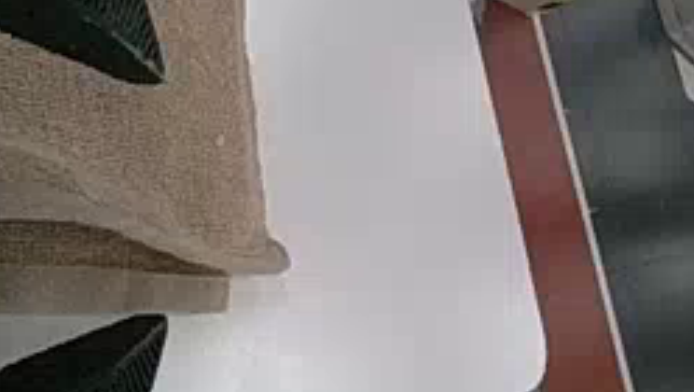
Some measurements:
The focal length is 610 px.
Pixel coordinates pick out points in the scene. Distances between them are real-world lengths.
What's the length of the vector from point 348,116 to point 499,250? Roughly is fine.
About 17 cm, straight-line.

How far does the camera sit from point 258,200? Roughly is fine.
Somewhere near 29 cm.

What's the camera depth reading for point 379,68? Roughly is fine.
It's about 40 cm away.

